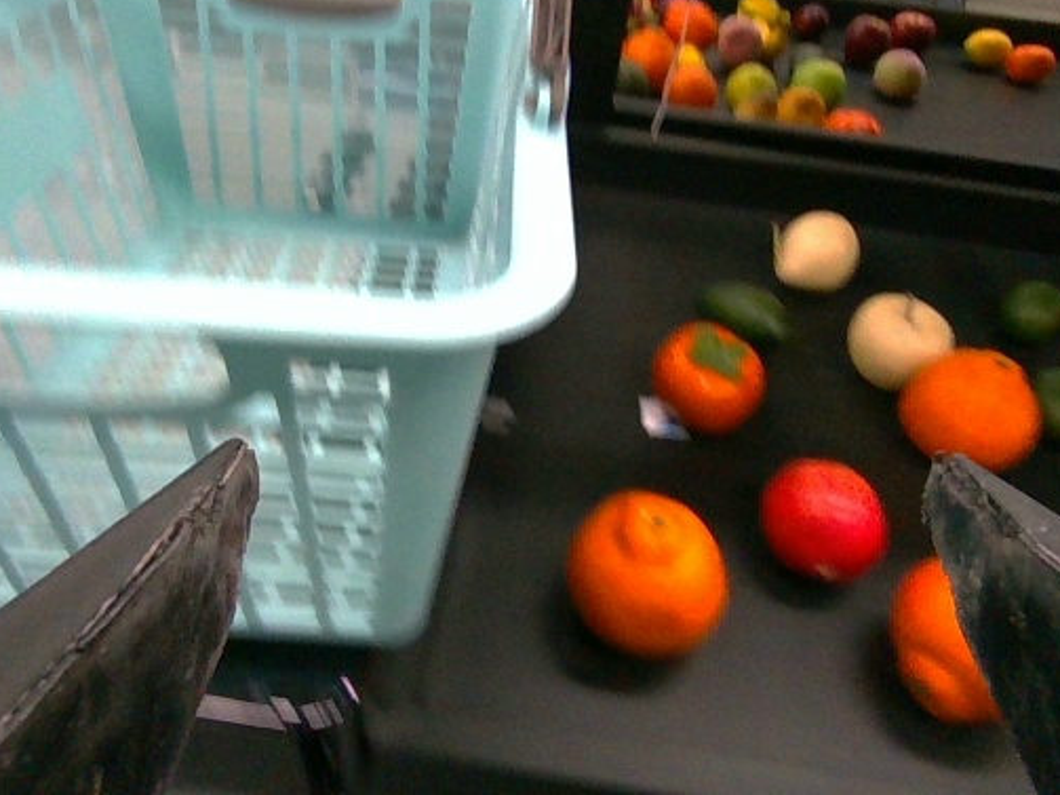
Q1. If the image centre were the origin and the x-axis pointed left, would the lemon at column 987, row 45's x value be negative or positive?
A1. negative

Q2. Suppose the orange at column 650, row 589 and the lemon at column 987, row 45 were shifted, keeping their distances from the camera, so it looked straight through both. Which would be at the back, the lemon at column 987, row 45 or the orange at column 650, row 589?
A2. the lemon

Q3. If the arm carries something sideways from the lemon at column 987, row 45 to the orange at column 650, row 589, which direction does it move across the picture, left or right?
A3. left

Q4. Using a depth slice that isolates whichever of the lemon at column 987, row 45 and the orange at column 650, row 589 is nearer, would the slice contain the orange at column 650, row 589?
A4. yes

